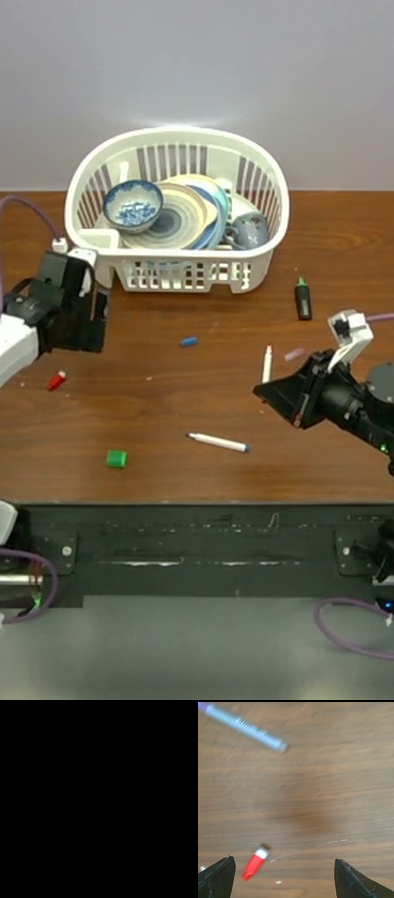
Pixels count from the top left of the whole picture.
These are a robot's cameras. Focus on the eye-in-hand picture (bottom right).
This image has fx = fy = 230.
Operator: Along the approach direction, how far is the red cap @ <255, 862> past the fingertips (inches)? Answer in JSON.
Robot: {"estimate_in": 1.9}
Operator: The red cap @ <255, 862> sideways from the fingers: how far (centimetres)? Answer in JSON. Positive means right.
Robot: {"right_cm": -3.5}
